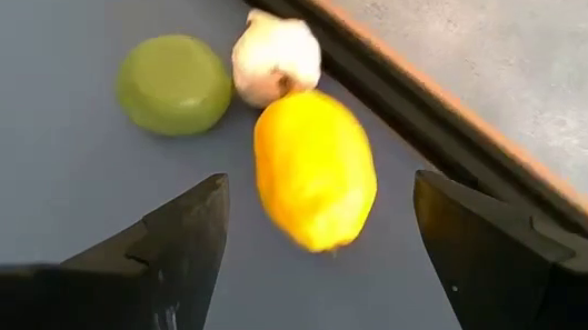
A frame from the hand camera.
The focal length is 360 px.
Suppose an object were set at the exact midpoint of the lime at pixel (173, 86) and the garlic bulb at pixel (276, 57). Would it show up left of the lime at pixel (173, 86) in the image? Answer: no
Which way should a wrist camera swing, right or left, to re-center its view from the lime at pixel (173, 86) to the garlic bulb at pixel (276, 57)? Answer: right
